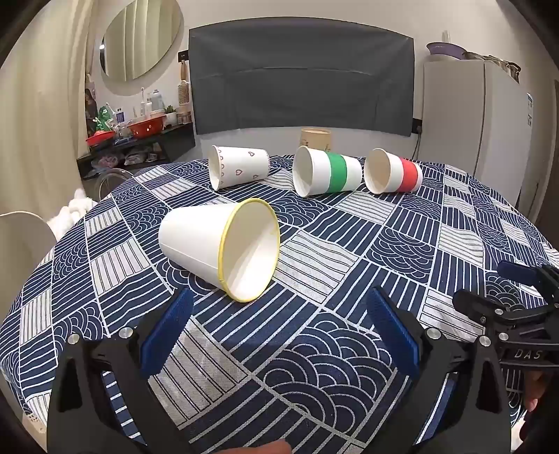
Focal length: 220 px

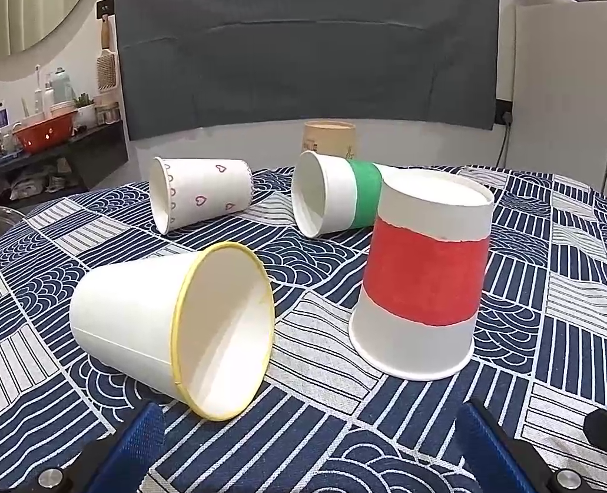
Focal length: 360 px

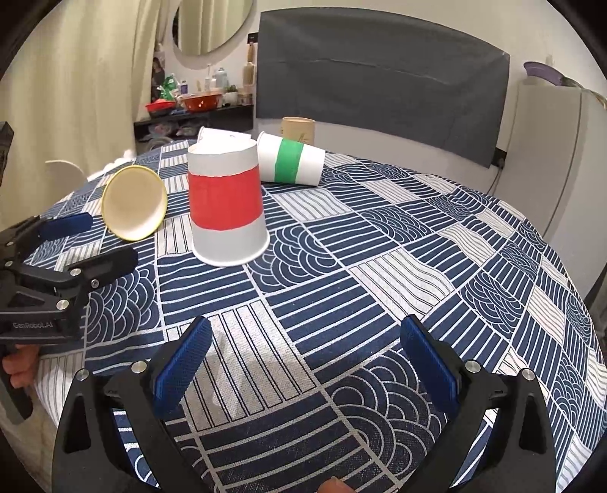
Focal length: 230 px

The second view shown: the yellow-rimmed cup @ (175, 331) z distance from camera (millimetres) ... 115
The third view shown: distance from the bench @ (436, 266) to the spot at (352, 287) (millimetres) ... 96
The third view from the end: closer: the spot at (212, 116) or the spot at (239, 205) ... spot at (239, 205)
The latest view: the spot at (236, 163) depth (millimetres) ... 145
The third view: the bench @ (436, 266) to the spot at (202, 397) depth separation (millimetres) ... 100
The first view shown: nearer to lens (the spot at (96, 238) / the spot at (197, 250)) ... spot at (197, 250)
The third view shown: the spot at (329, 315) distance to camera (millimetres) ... 154
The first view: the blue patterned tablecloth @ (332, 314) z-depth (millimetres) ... 149
